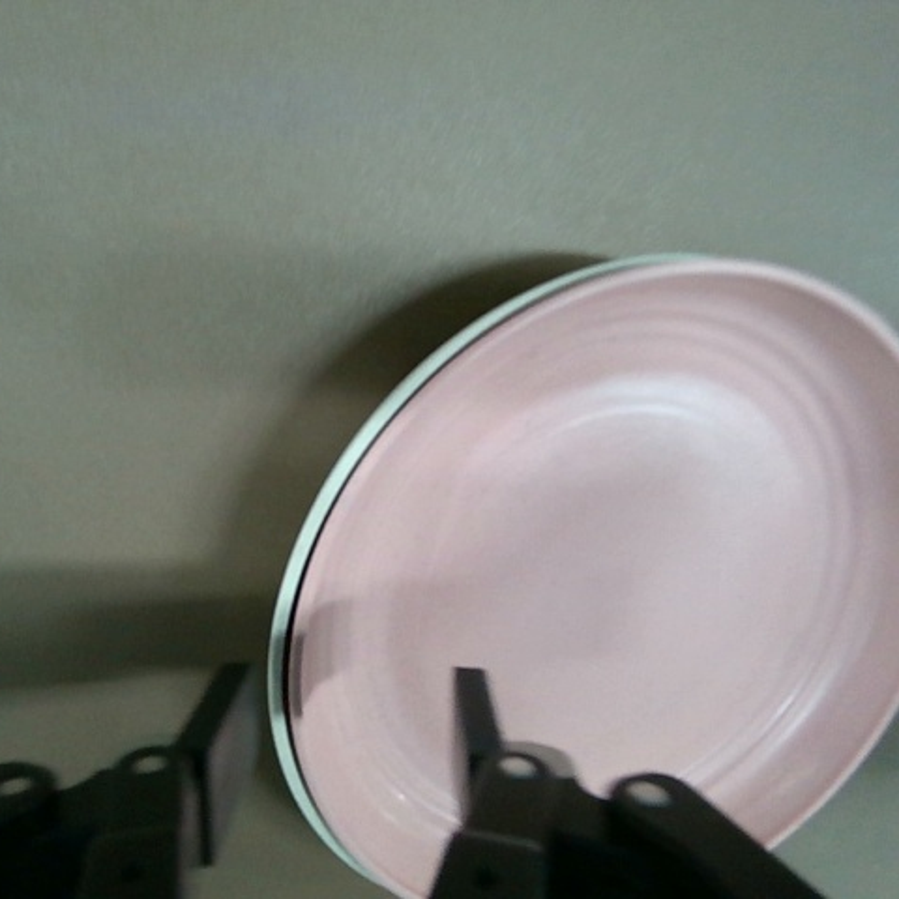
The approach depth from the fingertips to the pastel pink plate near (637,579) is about 3.0 centimeters.
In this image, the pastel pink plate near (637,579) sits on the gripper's right.
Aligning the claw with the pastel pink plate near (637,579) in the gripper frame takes 7.4 centimeters right and 2.7 centimeters up.
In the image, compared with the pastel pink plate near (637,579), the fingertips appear lower.
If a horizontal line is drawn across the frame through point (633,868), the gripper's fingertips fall above it.
